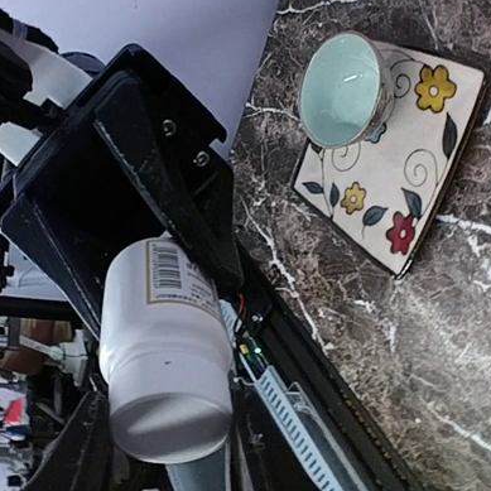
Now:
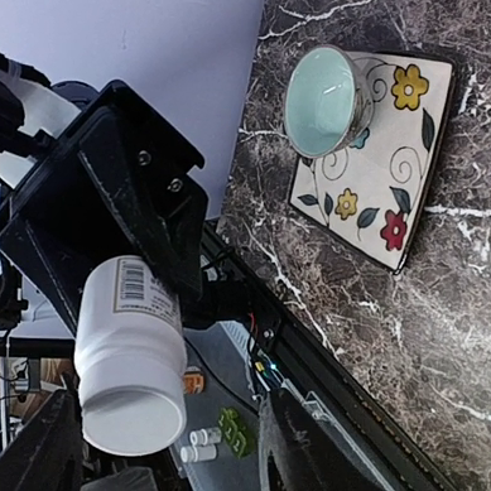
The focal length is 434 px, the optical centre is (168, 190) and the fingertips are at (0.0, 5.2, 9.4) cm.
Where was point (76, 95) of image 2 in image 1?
[84, 66]
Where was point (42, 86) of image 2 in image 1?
[50, 51]
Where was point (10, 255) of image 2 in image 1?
[15, 240]
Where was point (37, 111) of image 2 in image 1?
[45, 78]
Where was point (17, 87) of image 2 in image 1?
[22, 50]
